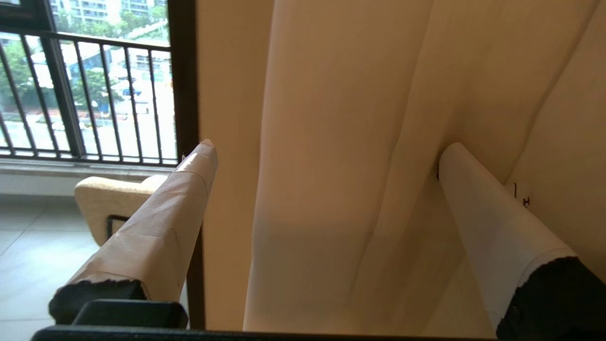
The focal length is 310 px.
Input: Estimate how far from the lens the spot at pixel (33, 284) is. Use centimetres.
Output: Its depth is about 151.0 centimetres.
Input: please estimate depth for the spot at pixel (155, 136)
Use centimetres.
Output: The depth is 195.9 centimetres.
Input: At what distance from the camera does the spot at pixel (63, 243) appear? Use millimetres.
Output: Somewhere near 1736 millimetres.
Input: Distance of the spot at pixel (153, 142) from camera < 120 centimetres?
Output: no
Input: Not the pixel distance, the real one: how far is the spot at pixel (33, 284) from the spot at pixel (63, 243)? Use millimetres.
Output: My estimate is 274 millimetres.
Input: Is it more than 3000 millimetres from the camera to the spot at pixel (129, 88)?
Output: no
